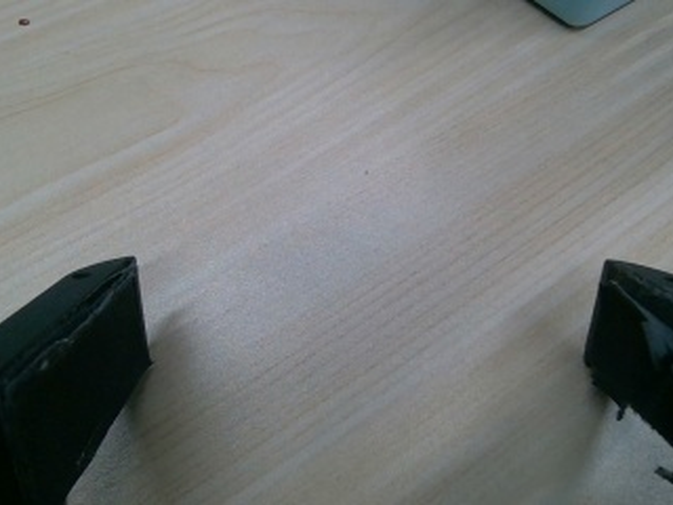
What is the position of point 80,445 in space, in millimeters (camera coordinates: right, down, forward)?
(-39, 29, 67)

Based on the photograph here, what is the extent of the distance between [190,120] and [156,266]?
0.045 metres

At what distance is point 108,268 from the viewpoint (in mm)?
80

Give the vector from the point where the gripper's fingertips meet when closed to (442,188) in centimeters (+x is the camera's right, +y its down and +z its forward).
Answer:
(2.1, -2.4, 0.4)

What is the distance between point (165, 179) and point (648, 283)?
0.353ft

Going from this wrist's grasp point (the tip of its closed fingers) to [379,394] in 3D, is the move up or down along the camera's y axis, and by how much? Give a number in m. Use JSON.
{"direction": "down", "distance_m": 0.022}

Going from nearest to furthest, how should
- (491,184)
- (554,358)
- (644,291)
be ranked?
(644,291)
(554,358)
(491,184)

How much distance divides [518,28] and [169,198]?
120 mm

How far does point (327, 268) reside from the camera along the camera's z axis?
4.24 inches

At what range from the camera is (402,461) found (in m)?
0.089

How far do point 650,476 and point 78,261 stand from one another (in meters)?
0.131

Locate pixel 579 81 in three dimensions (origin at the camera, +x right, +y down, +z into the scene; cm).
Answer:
(7.1, -5.1, 13.6)

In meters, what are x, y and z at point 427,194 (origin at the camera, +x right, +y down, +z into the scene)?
(0.023, -0.015, 0.117)

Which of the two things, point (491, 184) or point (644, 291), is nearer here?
point (644, 291)

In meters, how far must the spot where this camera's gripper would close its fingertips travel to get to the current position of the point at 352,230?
0.013

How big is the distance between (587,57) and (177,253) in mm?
133

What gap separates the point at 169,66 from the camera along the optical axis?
0.137m

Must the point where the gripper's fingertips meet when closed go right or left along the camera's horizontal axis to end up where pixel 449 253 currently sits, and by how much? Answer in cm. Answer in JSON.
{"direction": "right", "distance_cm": 2.0}

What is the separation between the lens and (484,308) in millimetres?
104

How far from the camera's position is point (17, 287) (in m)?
0.104

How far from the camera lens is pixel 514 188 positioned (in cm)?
11.8

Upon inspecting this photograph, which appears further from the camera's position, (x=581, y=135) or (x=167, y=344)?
(x=581, y=135)

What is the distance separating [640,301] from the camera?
0.245 feet

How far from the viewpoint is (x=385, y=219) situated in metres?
0.113

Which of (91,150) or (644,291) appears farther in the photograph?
(91,150)

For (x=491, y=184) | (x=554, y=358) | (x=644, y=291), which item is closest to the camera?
(x=644, y=291)

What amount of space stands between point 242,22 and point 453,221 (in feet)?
0.311
